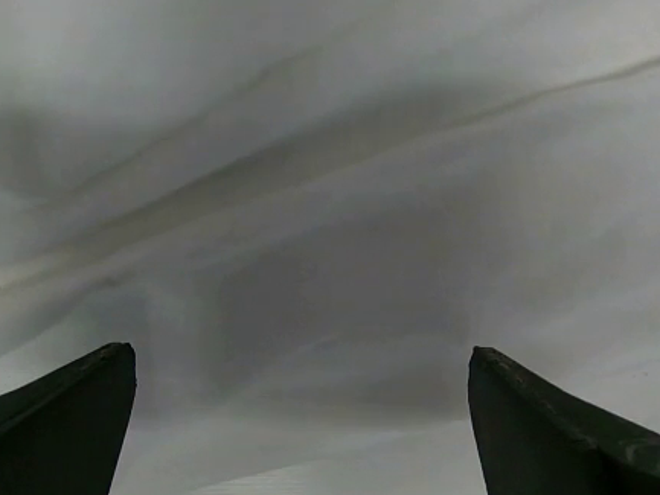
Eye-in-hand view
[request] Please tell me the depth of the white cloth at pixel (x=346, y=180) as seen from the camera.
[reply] Approximately 13.9 centimeters.
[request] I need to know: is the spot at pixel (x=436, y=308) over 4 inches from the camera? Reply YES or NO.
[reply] YES.
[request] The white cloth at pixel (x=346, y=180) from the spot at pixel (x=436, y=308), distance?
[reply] About 5.0 centimeters apart.
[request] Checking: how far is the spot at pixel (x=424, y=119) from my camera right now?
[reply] Close to 12.9 centimeters.
